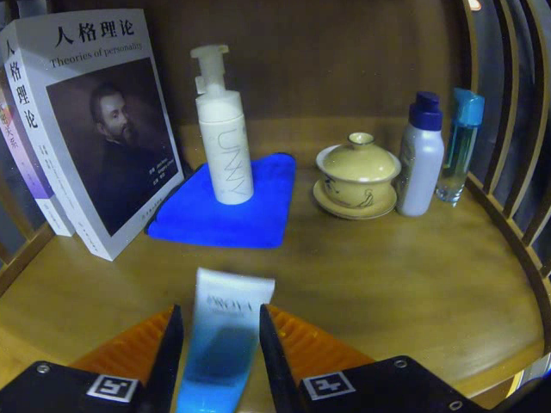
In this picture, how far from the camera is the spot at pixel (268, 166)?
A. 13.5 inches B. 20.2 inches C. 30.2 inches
A.
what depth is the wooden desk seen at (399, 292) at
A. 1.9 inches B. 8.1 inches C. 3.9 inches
B.
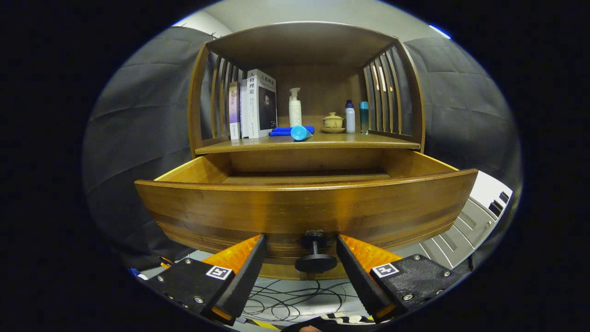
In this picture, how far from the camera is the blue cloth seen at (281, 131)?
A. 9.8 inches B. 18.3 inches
B.
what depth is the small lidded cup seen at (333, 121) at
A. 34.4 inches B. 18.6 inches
B.
